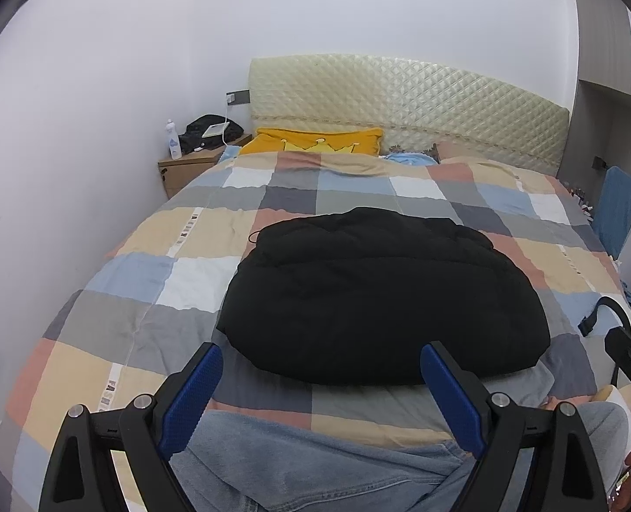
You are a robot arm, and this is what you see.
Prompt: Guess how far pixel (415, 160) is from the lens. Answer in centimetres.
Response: 109.3 centimetres

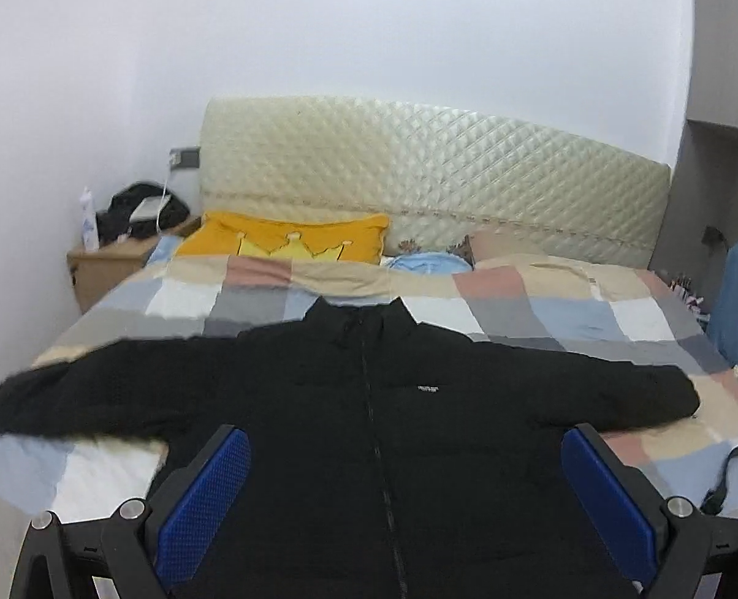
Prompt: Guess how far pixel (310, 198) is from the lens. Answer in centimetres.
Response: 123.4 centimetres

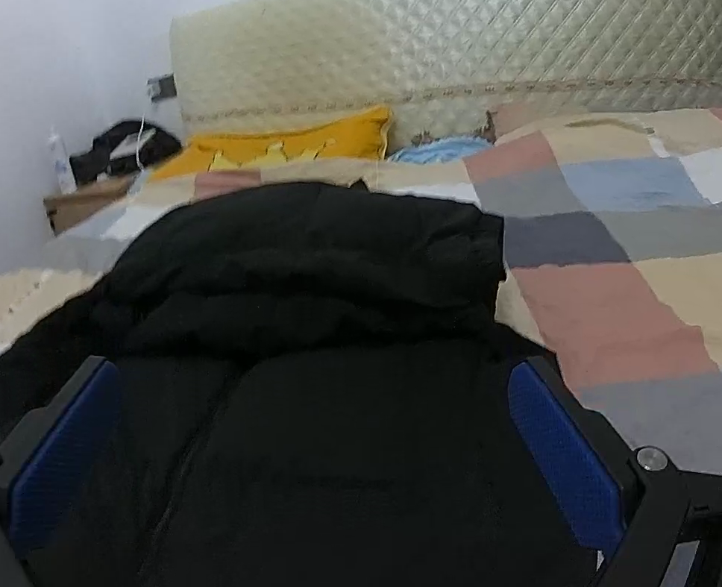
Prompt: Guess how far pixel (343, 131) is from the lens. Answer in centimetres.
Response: 106.2 centimetres

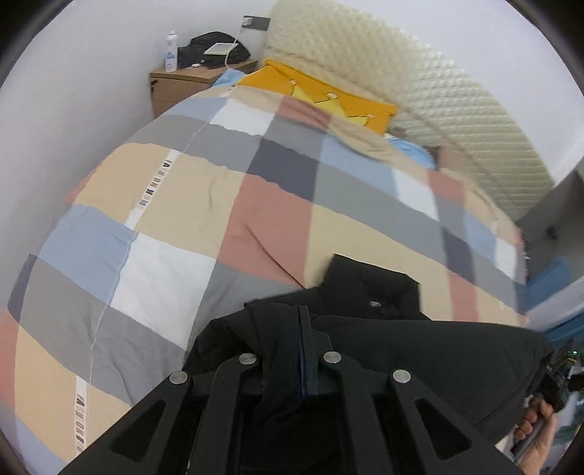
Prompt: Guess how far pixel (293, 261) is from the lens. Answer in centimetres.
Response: 44.0 centimetres

